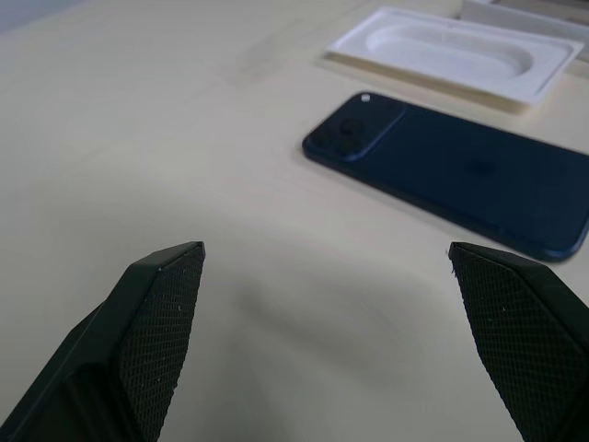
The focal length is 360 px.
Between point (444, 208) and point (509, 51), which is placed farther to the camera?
point (509, 51)

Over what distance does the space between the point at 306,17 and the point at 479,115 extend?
0.206m

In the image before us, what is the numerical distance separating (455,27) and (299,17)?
0.476 ft

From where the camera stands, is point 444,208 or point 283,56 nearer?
point 444,208

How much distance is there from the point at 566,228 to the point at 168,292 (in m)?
0.176

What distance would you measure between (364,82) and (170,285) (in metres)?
0.236

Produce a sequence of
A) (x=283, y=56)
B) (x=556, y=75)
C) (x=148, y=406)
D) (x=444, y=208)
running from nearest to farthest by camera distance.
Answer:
(x=148, y=406) < (x=444, y=208) < (x=556, y=75) < (x=283, y=56)

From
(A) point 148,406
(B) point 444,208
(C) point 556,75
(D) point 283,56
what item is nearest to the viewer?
(A) point 148,406

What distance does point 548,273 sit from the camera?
0.072m

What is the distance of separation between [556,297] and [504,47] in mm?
267

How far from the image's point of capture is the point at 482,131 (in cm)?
21.0

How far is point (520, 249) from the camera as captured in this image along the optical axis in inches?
6.50

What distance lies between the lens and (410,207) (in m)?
0.189

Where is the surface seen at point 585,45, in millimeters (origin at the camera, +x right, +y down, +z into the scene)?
(208, -127, 256)

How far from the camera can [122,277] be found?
0.072m

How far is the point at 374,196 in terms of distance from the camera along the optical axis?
0.198m

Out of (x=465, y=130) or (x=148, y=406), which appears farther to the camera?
(x=465, y=130)

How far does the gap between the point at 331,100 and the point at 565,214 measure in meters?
0.157

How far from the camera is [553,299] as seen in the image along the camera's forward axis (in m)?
0.066

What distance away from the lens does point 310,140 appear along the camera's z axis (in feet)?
0.734

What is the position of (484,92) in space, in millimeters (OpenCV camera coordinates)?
(127, -88, 240)

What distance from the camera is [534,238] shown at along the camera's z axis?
16.3cm

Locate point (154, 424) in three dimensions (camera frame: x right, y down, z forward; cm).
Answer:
(-2.6, 3.8, 6.7)
